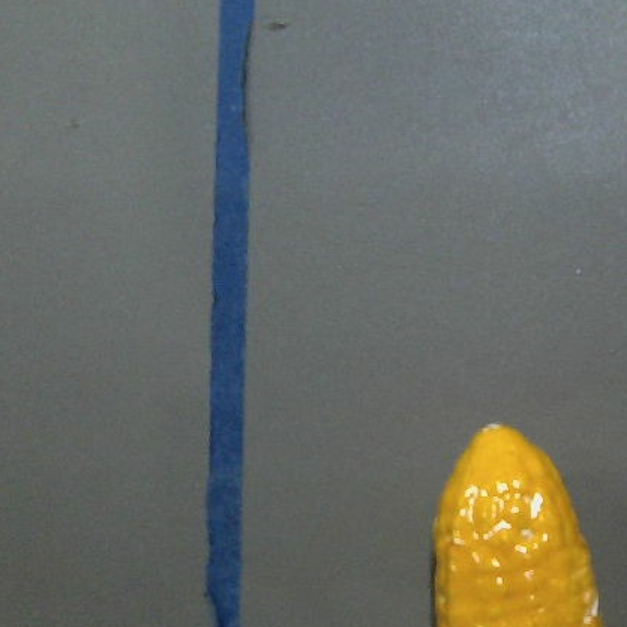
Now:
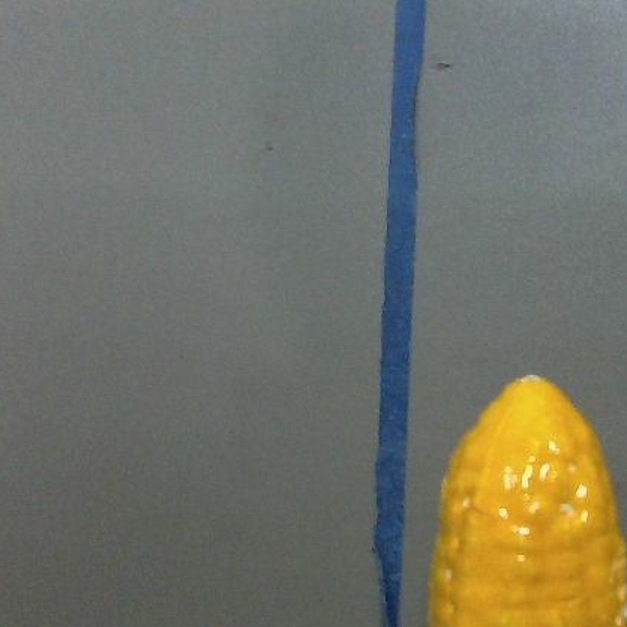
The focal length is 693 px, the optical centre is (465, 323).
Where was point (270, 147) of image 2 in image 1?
[75, 123]
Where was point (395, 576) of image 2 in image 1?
[232, 625]
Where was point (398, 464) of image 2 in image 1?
[233, 494]
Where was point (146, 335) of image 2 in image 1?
out of view
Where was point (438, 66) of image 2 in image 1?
[272, 27]
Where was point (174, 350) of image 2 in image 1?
out of view
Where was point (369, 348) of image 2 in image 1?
[197, 359]
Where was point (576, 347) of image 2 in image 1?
[437, 352]
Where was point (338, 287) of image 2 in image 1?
[158, 287]
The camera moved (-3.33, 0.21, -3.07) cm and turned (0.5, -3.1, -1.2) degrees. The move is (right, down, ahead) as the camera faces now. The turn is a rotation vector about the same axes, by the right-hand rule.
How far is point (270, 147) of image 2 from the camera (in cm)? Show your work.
Match in image 1: (75, 123)
Lens distortion: small
Without the rotation = (75, 123) rotated by (-0.5, 3.1, 1.2) degrees = (128, 128)
Parallax in x = 128 - 270 = -142 px
Pixels from centre = 128 - 465 = -337 px
Depth = (focal length · move right - pixels from centre · move ahead) / parallax = (693 · (-3.33) - (-337) · (-3.07)) / (-142) = (-2307.69 - 1034.59) / (-142) = -3342.28 / (-142) = 23.5 cm
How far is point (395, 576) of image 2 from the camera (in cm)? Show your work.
Match in image 1: (232, 625)
Lens distortion: small
Without the rotation = (232, 625) rotated by (-0.5, 3.1, 1.2) degrees = (266, 623)
Parallax in x = 266 - 395 = -129 px
Pixels from centre = 266 - 465 = -199 px
Depth = (focal length · move right - pixels from centre · move ahead) / parallax = (693 · (-3.33) - (-199) · (-3.07)) / (-129) = (-2307.69 - 610.93) / (-129) = -2918.62 / (-129) = 22.6 cm
